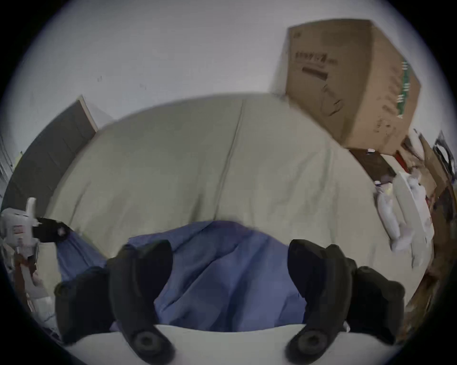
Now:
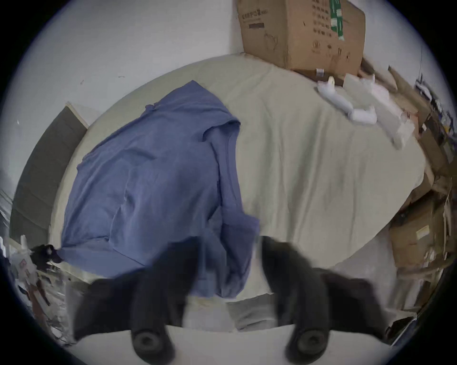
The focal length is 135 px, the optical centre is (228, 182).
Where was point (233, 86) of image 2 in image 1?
[295, 180]
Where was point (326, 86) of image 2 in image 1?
[387, 201]
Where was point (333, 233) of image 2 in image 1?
out of view
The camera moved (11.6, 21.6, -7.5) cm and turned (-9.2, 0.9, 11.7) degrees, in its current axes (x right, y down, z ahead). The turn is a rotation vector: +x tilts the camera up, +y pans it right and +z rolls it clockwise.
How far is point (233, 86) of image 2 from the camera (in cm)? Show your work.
In image 1: (295, 180)
Lens distortion: too large to triangulate
Depth: about 34.1 cm
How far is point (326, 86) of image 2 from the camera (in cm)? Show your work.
In image 1: (387, 201)
Lens distortion: too large to triangulate
Depth: about 25.4 cm
